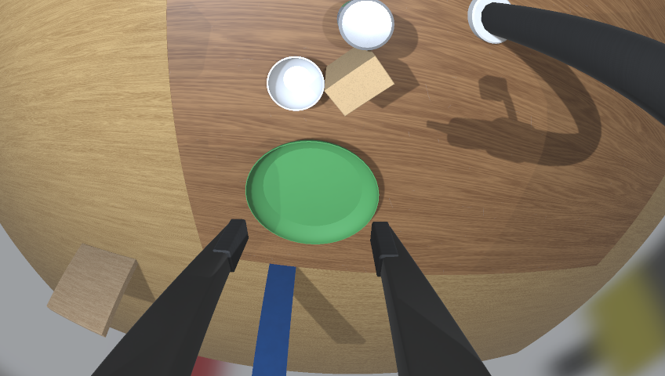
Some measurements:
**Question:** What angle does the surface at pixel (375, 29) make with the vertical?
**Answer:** 90 degrees

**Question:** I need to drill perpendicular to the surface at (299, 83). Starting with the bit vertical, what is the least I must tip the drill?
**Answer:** 0 degrees

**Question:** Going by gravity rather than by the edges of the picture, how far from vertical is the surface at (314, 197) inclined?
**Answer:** 90 degrees

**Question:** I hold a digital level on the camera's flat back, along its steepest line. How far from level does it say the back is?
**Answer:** 38 degrees

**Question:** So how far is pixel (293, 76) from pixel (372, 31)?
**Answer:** 18.5 cm

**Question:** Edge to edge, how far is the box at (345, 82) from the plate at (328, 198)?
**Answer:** 9.8 cm

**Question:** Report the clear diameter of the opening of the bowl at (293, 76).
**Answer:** 8.8 cm

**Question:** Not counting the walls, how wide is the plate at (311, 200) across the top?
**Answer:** 27.3 cm

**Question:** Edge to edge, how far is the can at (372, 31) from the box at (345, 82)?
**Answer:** 0.5 cm

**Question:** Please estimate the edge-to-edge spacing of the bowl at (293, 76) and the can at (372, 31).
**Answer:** 6.3 cm

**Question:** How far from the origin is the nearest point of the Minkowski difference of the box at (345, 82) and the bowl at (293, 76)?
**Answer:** 0.7 cm

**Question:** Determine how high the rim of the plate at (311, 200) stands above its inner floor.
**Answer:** 3.1 cm

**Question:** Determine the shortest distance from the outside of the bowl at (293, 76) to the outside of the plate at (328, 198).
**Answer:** 5.8 cm

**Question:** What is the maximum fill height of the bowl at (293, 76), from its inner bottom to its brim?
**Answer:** 3.0 cm

